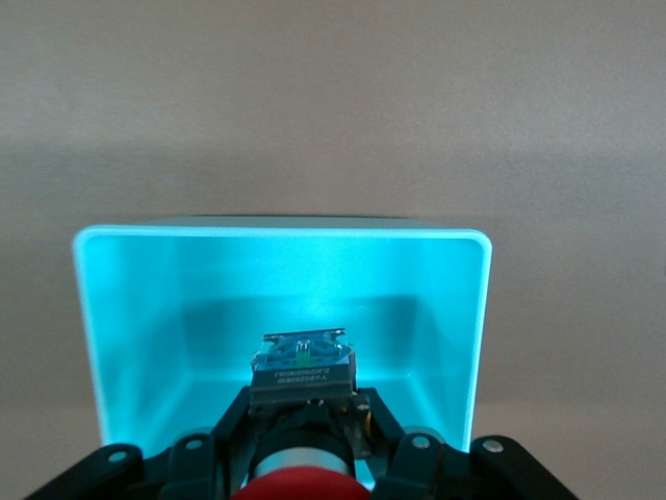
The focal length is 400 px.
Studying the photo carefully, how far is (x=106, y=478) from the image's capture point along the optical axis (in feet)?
0.33

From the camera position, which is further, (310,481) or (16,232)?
(16,232)

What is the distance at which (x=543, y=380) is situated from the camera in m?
0.23

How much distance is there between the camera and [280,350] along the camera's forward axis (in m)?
0.15

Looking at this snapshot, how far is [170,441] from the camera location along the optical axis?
181 mm

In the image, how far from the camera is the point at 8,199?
19.9cm

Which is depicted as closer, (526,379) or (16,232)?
(16,232)

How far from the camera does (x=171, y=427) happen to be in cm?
18.8

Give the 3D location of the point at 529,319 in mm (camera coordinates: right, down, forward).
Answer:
(108, 36, 224)

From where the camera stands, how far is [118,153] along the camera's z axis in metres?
0.20

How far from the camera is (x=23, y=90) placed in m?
0.19

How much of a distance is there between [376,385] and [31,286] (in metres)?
0.19

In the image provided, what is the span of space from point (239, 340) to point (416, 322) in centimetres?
9.7

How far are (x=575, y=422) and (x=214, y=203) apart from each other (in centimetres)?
24.5

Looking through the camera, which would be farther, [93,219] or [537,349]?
[537,349]

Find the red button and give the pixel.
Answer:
(303, 488)

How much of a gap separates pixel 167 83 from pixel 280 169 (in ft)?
0.22

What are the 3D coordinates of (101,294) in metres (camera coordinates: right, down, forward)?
(-0.085, 0.014, 0.145)
